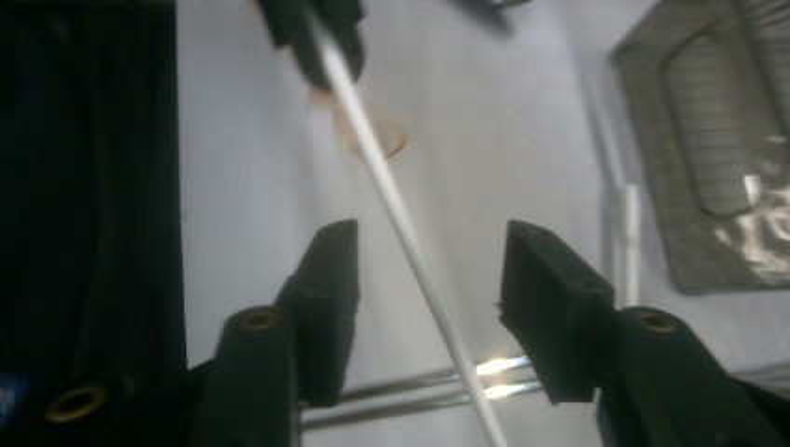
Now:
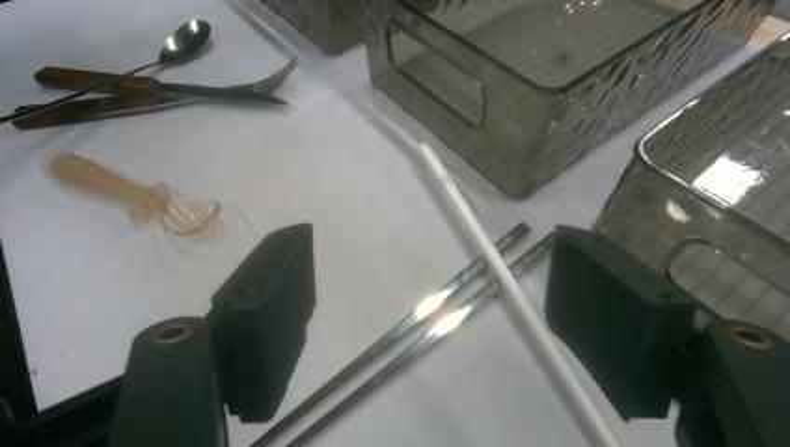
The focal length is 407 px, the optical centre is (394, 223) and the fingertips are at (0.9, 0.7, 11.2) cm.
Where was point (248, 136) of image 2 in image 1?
[455, 53]
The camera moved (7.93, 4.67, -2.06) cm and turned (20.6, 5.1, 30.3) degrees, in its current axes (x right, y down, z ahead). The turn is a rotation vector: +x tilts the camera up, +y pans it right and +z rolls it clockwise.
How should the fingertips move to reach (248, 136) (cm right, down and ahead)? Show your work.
In image 1: (455, 53)
Lens distortion: small
With the camera's turn undone = (455, 53) rotated by (-20.6, -5.1, -30.3) degrees = (366, 205)
Parallax in x = 366 - 248 = 118 px
Pixels from centre = 366 - 394 = -28 px
Depth = (focal length * move right - pixels from centre * move ahead) / parallax = (407 * 7.93 - (-28) * (-2.06)) / 118 = (3227.51 - 57.68) / 118 = 3169.83 / 118 = 26.9 cm
Right of the camera = (x - centre x) * depth / focal length = (248 - 394) * 26.9 / 407 = -9.6 cm
Down from the camera = (y - centre y) * depth / focal length = (136 - 223) * 26.9 / 407 = -5.8 cm
Offset = (right, down, depth) - fingertips = (-9.6, -5.8, 26.9) - (0.9, 0.7, 11.2) = (-10.5, -6.5, 15.7) cm
Between the fingers? no
